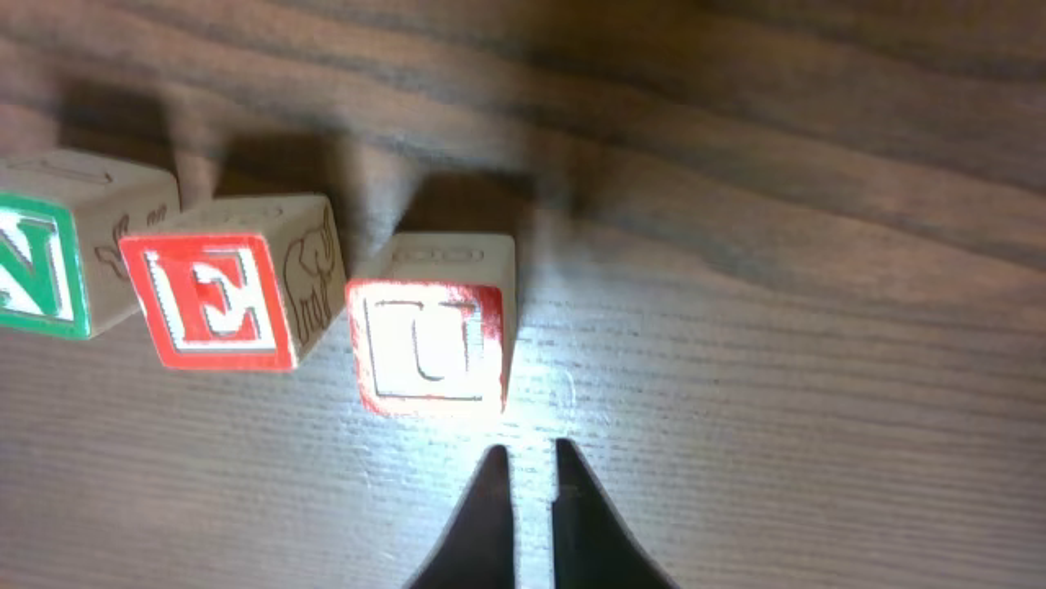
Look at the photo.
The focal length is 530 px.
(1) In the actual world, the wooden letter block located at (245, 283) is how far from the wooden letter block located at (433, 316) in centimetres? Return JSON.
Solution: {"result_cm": 3.7}
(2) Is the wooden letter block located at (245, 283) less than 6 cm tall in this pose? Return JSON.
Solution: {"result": true}
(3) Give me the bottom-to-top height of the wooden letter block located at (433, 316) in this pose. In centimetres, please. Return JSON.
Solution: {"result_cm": 3.1}
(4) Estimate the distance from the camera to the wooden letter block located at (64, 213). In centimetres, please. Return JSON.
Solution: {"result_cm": 9.8}
